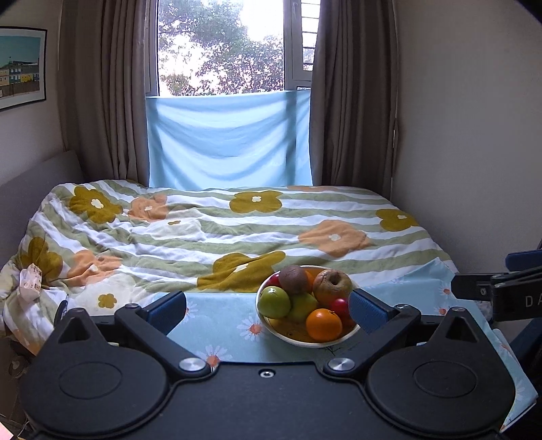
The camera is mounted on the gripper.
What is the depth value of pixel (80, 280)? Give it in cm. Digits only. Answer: 75.4
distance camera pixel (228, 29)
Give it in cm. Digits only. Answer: 121.4
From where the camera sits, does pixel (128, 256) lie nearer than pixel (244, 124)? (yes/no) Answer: yes
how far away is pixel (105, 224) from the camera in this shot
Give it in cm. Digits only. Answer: 103.5
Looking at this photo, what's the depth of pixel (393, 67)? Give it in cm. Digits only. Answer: 115.0
